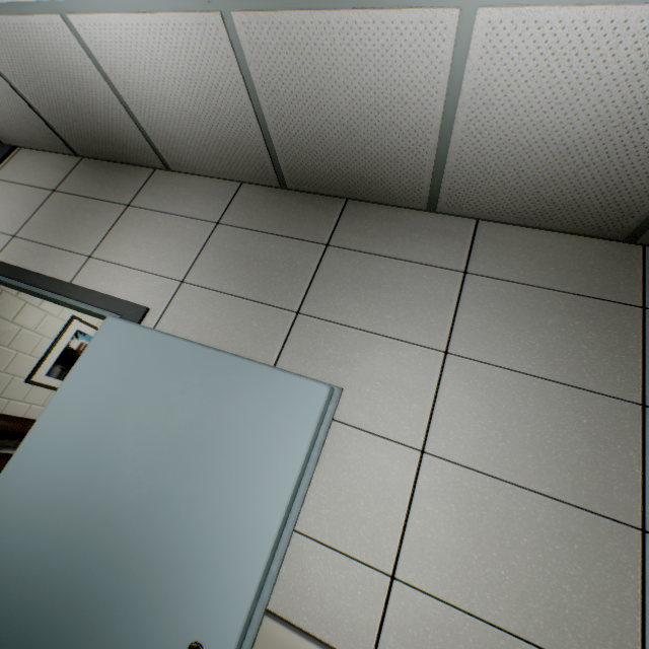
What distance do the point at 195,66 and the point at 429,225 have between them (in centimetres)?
152

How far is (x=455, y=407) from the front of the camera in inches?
58.9

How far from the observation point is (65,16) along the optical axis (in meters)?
1.70

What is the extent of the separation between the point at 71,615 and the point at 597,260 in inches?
111

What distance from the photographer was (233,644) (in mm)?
1074

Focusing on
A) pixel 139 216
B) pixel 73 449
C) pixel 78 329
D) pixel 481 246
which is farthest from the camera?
pixel 78 329

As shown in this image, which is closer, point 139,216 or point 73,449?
point 73,449

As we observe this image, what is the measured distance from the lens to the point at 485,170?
1.61 metres

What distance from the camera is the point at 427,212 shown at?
6.55ft

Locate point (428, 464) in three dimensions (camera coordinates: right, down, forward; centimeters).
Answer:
(45, 61, 141)

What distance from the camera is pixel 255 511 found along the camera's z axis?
4.07 ft

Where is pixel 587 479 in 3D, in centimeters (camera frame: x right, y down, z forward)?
(106, 62, 130)

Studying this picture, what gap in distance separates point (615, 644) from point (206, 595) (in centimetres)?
141

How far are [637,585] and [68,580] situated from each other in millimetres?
2134

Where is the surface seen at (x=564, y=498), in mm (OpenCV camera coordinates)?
(953, 691, 1289)

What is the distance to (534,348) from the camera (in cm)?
155

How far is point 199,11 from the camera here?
1.44m

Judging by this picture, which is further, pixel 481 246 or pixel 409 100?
pixel 481 246

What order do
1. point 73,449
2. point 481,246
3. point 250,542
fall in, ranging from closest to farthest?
1. point 250,542
2. point 73,449
3. point 481,246

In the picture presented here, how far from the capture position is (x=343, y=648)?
120 cm

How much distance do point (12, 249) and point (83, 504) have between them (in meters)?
2.15

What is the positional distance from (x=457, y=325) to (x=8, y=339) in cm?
442

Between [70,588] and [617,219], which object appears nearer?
[70,588]
